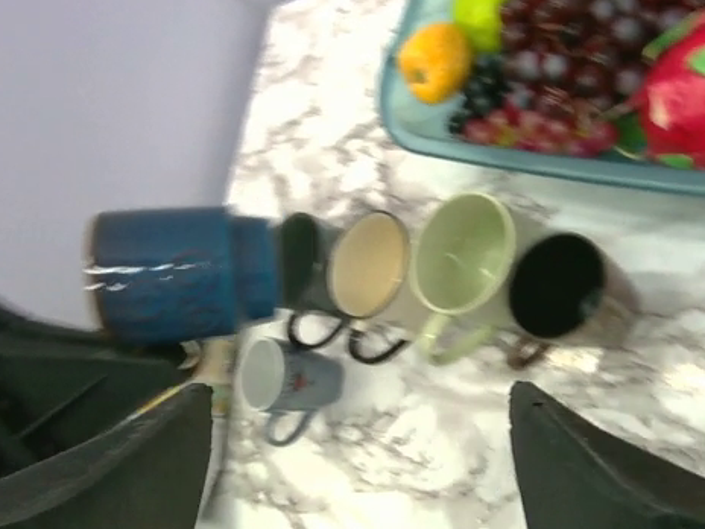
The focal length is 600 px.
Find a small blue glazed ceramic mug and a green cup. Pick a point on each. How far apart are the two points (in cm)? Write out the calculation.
Small blue glazed ceramic mug: at (186, 274), depth ~ 25.9 cm
Green cup: at (473, 240), depth ~ 46.1 cm
Gap in the image plane ~ 16.0 cm
Depth gap = 46.1 - 25.9 = 20.2 cm
Straight-line distance = sqrt(gap in the image plane**2 + depth gap**2) = sqrt(16.0**2 + 20.2**2) = 25.8 cm
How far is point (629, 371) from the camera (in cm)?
40.4
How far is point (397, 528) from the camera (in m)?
0.517
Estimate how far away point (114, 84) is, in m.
0.739
